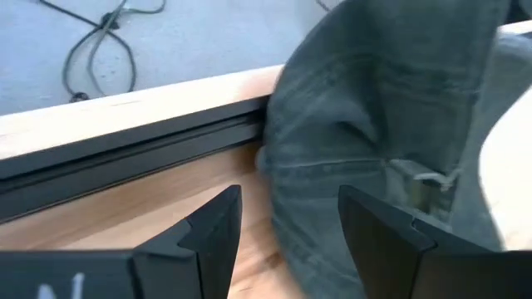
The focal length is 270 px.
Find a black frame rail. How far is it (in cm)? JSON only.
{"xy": [125, 149], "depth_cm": 11.1}
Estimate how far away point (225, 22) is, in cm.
112.9
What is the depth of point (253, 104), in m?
0.14
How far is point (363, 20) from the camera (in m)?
0.12
